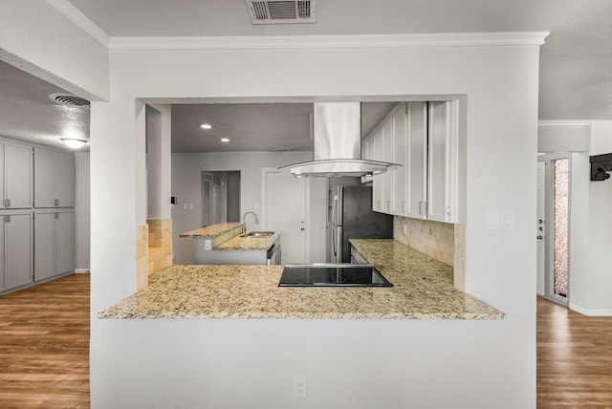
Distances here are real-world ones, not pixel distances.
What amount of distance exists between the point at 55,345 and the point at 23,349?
255mm

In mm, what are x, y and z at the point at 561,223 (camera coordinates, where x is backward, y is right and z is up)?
(-4574, 3447, -251)

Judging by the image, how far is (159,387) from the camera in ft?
5.82

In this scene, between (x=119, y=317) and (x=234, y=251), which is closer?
(x=119, y=317)

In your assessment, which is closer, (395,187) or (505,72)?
(505,72)

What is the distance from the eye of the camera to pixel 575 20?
1.68m

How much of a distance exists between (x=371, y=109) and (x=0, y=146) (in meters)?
5.15

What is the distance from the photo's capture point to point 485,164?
189 centimetres

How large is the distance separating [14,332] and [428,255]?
4302 millimetres

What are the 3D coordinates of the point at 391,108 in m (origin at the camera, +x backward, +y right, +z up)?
(-3.01, 0.76, 0.85)

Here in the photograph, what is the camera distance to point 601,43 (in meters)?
1.92

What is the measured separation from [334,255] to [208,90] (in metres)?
3.60

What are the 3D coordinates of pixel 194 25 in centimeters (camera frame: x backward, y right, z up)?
(-174, -57, 92)

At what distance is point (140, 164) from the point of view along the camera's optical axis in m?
1.98

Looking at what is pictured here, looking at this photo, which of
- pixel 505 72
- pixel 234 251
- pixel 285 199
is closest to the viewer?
pixel 505 72

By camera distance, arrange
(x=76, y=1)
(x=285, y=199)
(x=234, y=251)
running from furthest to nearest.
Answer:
(x=285, y=199) > (x=234, y=251) > (x=76, y=1)

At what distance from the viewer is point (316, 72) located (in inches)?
75.1

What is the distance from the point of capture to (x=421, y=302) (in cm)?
180

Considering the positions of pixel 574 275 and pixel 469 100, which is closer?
pixel 469 100

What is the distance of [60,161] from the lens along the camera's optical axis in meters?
5.84

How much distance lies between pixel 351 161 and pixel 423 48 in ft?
2.48

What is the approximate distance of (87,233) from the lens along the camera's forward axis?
6246 millimetres

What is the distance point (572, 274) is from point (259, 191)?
476 centimetres
